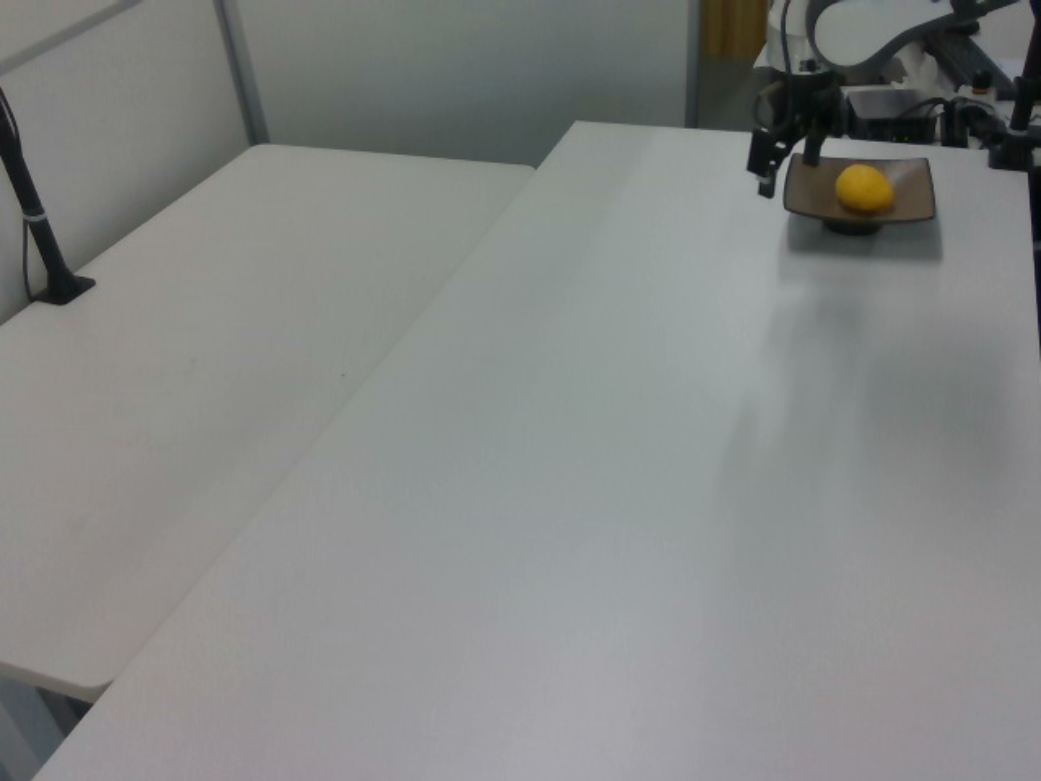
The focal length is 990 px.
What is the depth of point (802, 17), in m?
1.105
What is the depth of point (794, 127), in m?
1.224
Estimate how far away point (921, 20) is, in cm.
95.7
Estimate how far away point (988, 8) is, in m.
0.926
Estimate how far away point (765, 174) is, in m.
1.229
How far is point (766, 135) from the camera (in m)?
1.200
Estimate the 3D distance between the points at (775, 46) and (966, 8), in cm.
25.3
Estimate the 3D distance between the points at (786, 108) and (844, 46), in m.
0.195
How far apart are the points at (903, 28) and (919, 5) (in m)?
0.026
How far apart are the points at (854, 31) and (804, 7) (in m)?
0.129
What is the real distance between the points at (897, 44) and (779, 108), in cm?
22.3
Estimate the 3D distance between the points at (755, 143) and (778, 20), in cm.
14.9
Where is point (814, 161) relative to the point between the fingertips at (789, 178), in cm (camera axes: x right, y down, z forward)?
3.5, -2.4, 1.1
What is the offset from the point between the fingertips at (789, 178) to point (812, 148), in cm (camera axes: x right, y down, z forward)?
3.0, -3.9, 0.1
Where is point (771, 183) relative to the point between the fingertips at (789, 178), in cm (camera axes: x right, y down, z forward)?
-3.4, 1.5, -4.1
